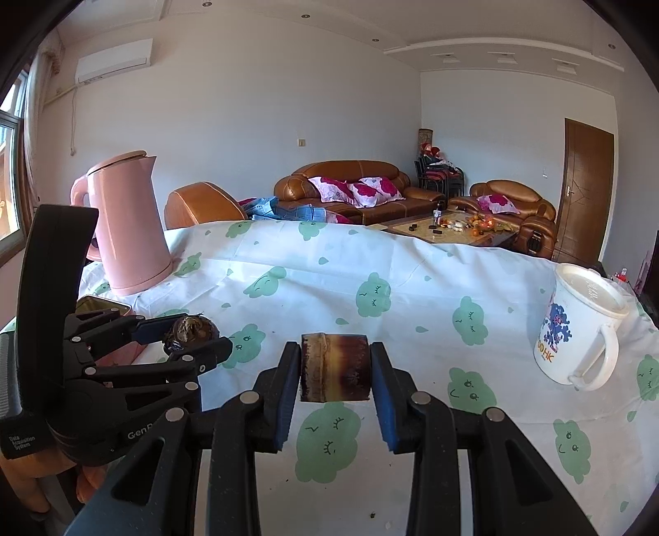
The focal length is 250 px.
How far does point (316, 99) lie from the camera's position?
8.058ft

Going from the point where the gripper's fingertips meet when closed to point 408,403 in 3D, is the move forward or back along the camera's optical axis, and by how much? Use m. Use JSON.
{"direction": "back", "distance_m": 0.056}

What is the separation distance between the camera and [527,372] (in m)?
0.183

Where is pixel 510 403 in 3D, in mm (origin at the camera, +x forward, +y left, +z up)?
(157, -150, -101)

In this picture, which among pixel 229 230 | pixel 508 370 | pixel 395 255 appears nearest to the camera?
pixel 508 370

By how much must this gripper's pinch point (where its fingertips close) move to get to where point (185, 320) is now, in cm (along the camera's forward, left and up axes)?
(3.2, 10.8, 1.0)

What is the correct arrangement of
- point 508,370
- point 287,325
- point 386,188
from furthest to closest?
point 386,188, point 287,325, point 508,370

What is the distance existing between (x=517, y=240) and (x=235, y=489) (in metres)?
3.145

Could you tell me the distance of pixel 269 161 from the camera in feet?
8.049

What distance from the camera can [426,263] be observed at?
307 mm

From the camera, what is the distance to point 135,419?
0.226ft

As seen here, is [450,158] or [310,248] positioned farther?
[450,158]

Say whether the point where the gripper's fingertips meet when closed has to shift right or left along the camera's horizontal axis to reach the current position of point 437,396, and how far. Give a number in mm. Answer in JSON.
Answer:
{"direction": "right", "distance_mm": 82}

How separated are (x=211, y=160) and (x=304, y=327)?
8.148ft

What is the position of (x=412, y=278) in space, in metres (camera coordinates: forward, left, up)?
(0.302, -0.099, 0.007)

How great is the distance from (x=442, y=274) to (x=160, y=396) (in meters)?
0.304

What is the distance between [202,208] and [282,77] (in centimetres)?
211.6

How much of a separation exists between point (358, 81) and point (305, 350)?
3815 mm

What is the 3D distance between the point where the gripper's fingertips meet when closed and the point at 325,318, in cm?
14.1

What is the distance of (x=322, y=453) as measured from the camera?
0.141 meters

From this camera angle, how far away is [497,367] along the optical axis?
0.195m

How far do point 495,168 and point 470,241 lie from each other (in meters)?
2.727

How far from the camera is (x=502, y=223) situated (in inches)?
71.97

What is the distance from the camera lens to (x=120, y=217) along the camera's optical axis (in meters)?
0.281

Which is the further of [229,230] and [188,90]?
[188,90]

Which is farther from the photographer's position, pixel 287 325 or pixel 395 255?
pixel 395 255

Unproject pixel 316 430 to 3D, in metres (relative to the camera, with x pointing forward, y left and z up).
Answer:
(0.157, 0.011, -0.103)
